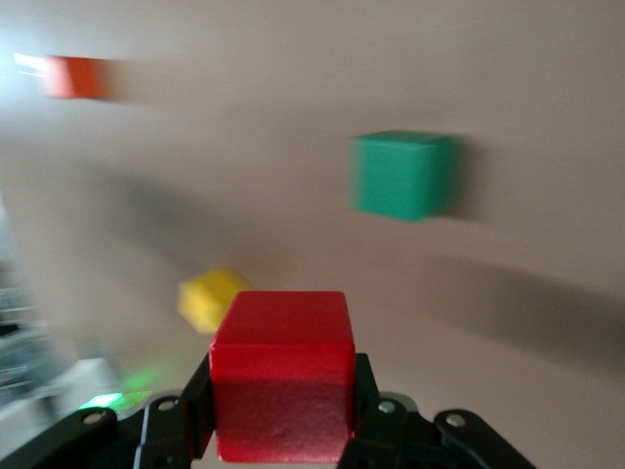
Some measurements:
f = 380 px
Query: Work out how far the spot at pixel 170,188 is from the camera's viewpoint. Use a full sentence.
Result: Relative to the camera, the spot at pixel 170,188 sits at a depth of 49.1 cm.
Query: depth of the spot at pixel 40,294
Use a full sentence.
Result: From the lens, the spot at pixel 40,294 is about 116.2 cm away.
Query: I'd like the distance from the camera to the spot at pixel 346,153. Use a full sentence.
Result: The distance from the camera to the spot at pixel 346,153 is 30.6 cm.
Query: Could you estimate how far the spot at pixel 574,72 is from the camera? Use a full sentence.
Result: The distance from the camera to the spot at pixel 574,72 is 20.0 cm.
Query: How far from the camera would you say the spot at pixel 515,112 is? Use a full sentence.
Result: The spot at pixel 515,112 is at a depth of 22.3 cm.
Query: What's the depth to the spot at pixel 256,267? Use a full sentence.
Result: From where the picture was taken, the spot at pixel 256,267 is about 42.4 cm away.
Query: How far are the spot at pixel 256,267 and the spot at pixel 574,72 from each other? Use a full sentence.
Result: Measured point to point, the spot at pixel 256,267 and the spot at pixel 574,72 are 32.7 cm apart.
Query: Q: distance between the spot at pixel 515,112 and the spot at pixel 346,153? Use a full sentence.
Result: The real-world distance between the spot at pixel 515,112 and the spot at pixel 346,153 is approximately 12.5 cm.
